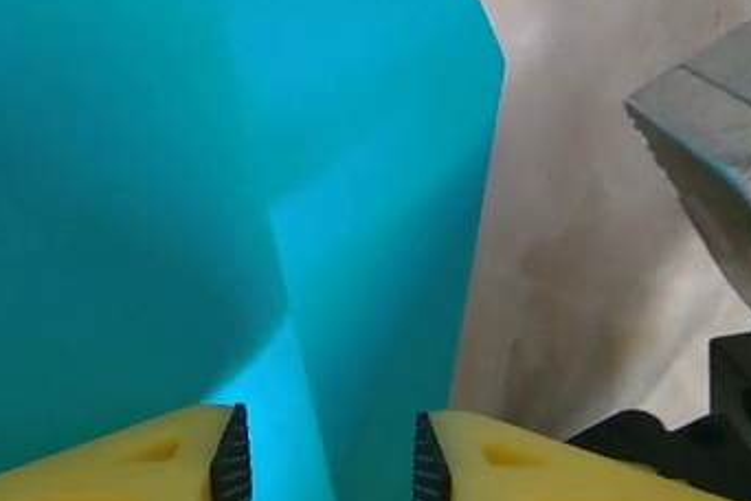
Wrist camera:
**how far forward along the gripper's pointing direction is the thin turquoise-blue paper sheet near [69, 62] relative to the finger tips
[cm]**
2.0 cm.

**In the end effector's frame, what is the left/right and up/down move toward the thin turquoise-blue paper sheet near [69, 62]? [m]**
Left by 0.029 m, up by 0.037 m.

